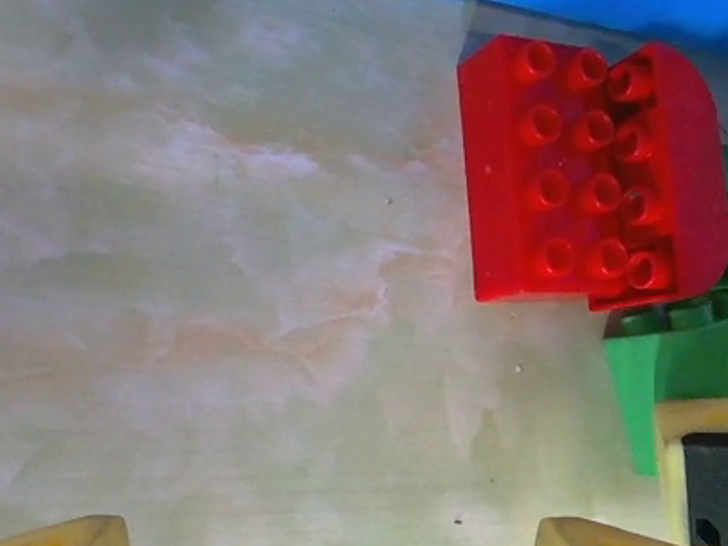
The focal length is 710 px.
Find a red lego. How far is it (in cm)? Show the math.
Pixel: (597, 179)
Edges: (468, 179), (723, 159)
Span in pixels = √((723 - 468)² + (179 - 159)²) = 256 px
Real span ≈ 6.2 cm
Distance from the camera = focal length × real span / span in pixels = 710 × 6.2 / 256 = 17.2 cm
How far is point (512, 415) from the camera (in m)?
0.179
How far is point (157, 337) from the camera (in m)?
0.151
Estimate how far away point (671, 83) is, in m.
0.172
